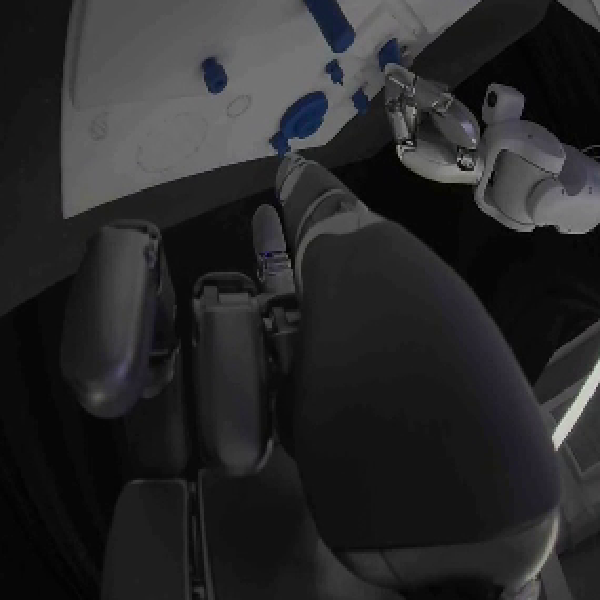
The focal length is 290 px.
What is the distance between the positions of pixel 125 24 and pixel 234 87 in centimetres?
11.7

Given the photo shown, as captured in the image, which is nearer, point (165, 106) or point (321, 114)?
point (165, 106)

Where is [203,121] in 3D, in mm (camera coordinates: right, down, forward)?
(-84, -117, 211)

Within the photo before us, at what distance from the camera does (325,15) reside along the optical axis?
0.414 feet

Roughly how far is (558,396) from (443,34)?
2.399 m

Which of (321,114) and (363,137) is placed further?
(363,137)

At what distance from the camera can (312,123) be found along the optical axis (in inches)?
11.79

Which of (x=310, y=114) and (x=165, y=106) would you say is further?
(x=310, y=114)

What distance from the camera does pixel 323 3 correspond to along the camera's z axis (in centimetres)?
12.4

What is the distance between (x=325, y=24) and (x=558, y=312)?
1300 mm

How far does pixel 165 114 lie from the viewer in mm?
176

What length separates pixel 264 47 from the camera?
156mm

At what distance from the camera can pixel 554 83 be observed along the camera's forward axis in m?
0.763

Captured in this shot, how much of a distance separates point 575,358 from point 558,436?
3.735 ft

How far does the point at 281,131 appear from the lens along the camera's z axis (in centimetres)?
30.9

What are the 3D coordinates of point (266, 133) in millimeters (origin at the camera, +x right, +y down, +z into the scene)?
(-42, -150, 299)

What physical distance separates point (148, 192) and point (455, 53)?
0.511m

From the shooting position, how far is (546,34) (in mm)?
740

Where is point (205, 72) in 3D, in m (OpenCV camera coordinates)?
(-0.060, -0.105, 0.141)

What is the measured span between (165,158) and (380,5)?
0.218m

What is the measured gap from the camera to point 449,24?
25.5 cm

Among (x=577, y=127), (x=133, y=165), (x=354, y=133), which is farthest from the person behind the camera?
(x=577, y=127)

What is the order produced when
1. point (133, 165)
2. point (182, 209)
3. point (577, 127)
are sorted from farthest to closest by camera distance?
point (577, 127) → point (182, 209) → point (133, 165)
